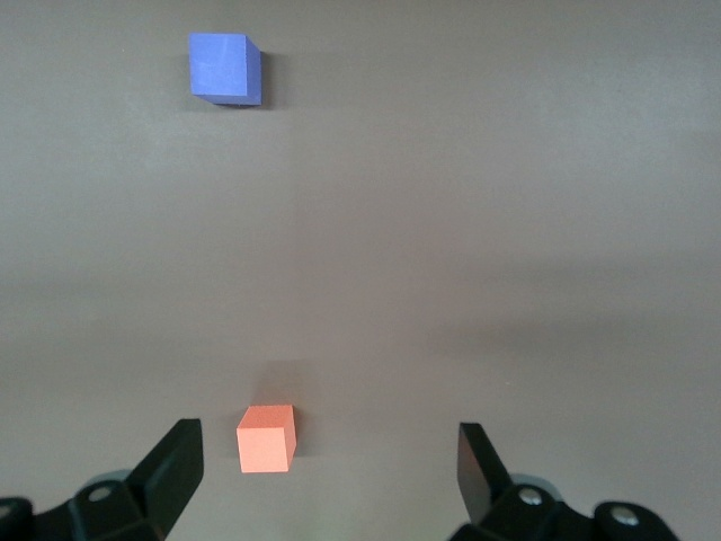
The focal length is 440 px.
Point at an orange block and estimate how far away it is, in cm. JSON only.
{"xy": [267, 437], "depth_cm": 54.5}
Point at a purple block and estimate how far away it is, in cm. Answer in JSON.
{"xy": [223, 67], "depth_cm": 45.2}
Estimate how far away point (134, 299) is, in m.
0.568
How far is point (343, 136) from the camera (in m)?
0.523
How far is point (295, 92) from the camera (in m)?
0.513
